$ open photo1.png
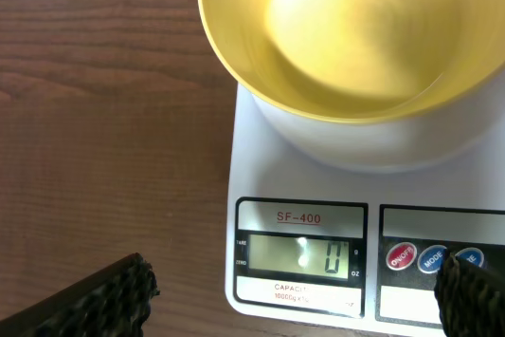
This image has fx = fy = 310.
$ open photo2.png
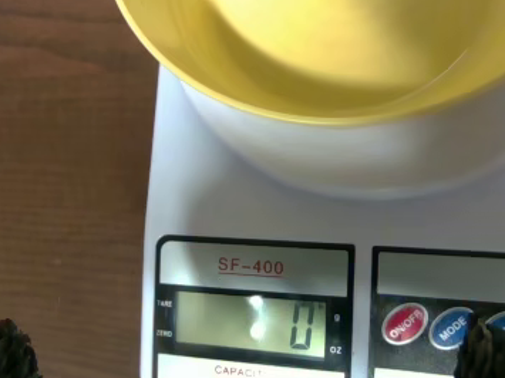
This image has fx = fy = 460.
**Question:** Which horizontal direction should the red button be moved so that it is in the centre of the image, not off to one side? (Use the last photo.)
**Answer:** Left

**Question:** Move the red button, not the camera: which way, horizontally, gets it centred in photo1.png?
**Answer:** Left

